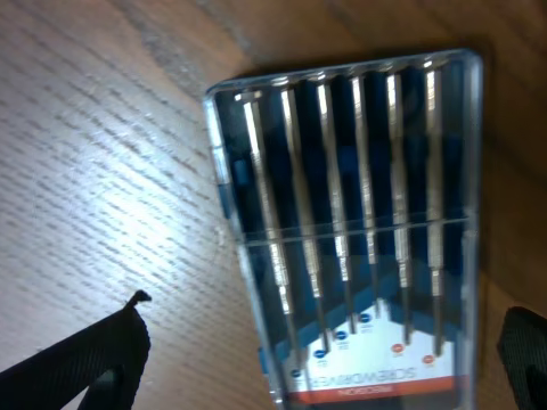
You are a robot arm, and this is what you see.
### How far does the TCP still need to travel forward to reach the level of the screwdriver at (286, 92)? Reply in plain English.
The along-axis distance from the fingertips to the screwdriver at (286, 92) works out to 36 millimeters.

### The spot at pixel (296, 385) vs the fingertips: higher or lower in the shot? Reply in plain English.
The spot at pixel (296, 385) is lower in the shot.

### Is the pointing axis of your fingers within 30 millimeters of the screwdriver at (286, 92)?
No

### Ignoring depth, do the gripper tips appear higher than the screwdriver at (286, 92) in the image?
No.

